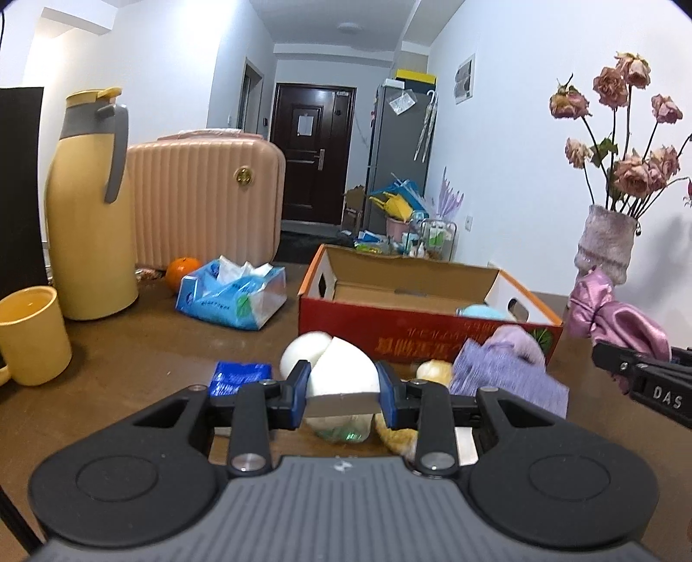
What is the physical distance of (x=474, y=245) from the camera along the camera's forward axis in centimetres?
175.6

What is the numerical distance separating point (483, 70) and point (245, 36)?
8.085 ft

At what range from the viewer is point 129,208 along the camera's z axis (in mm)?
369

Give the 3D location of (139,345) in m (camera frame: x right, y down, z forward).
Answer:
(-0.241, 0.067, 0.322)

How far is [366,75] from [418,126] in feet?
6.444

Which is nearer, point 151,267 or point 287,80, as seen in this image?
point 151,267

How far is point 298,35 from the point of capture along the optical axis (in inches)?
127.70

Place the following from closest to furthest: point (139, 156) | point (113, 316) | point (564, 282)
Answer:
point (113, 316) < point (139, 156) < point (564, 282)

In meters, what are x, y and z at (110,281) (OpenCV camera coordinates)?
(-0.314, -0.010, 0.353)

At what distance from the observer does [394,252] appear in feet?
8.737

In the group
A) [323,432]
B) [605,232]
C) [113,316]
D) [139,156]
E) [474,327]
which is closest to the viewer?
[323,432]

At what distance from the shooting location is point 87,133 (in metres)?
0.273

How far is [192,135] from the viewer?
0.497 meters

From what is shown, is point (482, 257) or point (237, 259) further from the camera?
point (482, 257)

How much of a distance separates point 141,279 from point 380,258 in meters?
0.425

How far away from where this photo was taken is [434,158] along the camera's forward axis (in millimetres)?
2656

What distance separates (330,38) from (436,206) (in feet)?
9.471

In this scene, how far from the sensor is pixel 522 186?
48.99 inches

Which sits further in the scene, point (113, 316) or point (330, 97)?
point (330, 97)

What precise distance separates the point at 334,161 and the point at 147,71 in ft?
9.593

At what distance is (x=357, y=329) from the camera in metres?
0.344

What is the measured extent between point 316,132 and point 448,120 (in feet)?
8.192

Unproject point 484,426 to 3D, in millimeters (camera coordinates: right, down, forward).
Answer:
(41, 40, 82)
